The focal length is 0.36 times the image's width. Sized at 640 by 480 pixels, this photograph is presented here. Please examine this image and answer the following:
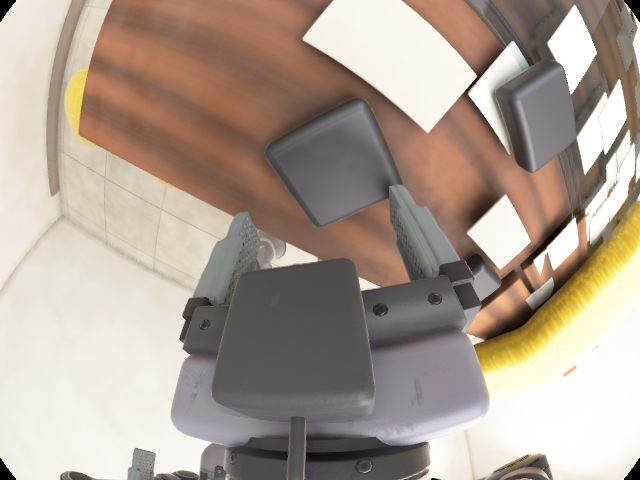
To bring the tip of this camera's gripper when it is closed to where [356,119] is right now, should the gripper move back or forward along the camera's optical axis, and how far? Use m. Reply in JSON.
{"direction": "back", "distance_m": 0.035}

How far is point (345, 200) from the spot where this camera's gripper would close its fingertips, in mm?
20

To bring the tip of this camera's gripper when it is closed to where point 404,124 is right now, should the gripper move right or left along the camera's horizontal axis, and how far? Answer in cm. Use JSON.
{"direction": "right", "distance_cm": 6.1}

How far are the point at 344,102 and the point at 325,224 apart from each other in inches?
3.42

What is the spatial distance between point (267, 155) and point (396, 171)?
8.5 cm

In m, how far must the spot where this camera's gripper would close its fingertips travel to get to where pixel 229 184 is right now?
0.08

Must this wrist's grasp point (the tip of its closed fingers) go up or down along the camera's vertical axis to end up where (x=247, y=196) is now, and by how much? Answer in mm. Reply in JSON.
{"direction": "up", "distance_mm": 19}

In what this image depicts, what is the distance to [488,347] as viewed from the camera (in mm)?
306

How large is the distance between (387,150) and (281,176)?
7.0 cm

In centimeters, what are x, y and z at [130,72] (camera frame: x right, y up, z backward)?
(-14.7, 13.0, -10.4)

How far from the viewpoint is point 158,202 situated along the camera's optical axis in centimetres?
103.9

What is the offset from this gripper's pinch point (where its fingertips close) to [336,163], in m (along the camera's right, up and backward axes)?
(0.010, 0.031, 0.017)

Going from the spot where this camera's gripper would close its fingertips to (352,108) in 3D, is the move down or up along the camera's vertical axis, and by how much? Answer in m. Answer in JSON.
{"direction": "up", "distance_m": 0.059}

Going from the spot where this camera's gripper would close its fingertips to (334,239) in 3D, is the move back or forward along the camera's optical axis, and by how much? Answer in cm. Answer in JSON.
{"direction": "forward", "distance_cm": 5.6}

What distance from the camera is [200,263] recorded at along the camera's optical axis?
132.8 centimetres

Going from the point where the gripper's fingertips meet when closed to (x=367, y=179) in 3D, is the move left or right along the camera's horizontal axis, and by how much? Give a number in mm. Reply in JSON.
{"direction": "right", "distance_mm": 31}

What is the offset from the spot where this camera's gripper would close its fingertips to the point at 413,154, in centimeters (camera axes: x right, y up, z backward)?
(7.2, 4.9, -0.4)

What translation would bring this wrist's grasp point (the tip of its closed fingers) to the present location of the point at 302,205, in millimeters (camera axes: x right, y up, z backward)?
(-12, 7, -4)

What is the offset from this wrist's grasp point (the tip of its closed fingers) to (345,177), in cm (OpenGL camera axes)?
(1.6, 2.3, 1.1)

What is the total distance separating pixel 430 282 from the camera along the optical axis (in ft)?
0.23
